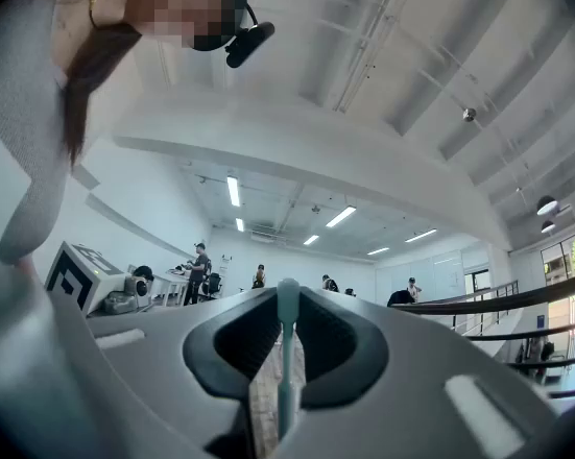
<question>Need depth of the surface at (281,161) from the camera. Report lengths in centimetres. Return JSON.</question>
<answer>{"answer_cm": 130.8}</answer>
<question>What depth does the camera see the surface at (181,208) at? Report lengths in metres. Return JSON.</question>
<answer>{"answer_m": 3.638}</answer>
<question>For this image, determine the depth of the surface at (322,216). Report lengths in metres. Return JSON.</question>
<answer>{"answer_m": 4.820}</answer>
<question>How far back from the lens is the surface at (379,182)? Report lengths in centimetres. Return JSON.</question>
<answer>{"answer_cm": 149.0}</answer>
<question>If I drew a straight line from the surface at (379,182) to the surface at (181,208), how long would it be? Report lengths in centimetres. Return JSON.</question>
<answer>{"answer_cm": 432.2}</answer>
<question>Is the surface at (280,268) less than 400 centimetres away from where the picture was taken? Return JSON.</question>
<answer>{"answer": false}</answer>
